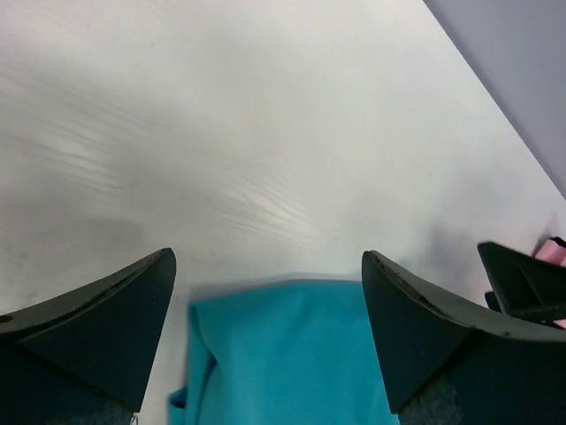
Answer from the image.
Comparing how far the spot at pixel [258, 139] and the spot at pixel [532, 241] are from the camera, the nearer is the spot at pixel [258, 139].
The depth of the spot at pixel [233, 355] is 0.205 m.
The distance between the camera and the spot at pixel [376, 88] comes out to 0.263 m.
